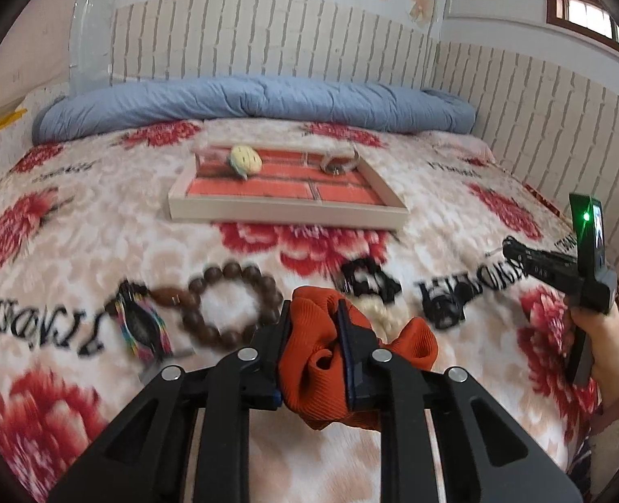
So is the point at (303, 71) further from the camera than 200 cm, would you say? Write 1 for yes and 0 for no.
0
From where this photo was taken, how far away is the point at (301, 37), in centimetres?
91 cm
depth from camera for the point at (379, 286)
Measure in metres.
0.25 m
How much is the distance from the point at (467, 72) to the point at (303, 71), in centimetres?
91 cm
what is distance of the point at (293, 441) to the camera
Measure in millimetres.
131 mm
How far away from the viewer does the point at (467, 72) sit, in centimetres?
90 cm
